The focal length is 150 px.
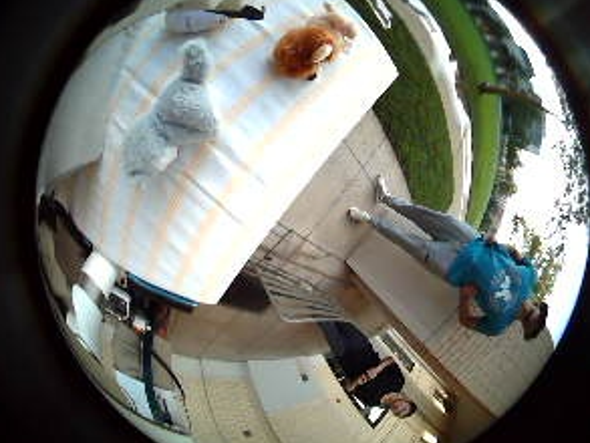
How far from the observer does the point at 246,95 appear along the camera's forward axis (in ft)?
0.544

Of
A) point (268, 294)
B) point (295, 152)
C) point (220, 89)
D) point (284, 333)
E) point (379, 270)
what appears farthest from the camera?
point (284, 333)

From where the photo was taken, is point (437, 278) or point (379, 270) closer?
point (437, 278)

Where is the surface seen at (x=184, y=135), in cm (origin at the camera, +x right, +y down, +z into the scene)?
(-12.2, -8.7, 12.6)

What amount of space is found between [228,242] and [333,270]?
62.98 inches

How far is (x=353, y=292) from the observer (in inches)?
84.25

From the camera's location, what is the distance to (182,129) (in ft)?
0.391

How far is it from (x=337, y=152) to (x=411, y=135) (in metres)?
0.951

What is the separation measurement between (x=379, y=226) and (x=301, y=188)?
1.210 metres

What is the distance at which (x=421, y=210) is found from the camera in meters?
0.920

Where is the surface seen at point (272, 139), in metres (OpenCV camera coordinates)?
(-0.036, -0.122, 0.209)

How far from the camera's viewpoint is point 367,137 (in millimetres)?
1062

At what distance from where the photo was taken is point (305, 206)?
1159 mm

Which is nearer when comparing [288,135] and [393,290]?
[288,135]

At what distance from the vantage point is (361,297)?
2353 millimetres

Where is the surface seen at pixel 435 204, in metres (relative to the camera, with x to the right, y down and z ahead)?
(2.464, -0.244, 1.980)

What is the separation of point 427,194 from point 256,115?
8.321ft

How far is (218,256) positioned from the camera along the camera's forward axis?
26.6 cm

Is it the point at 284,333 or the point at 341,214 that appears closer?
the point at 341,214

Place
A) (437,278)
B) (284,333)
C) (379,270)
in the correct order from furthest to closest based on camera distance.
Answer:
(284,333) > (379,270) > (437,278)

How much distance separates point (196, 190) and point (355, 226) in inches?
58.28

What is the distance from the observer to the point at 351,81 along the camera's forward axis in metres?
0.194

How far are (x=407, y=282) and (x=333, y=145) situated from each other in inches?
55.00
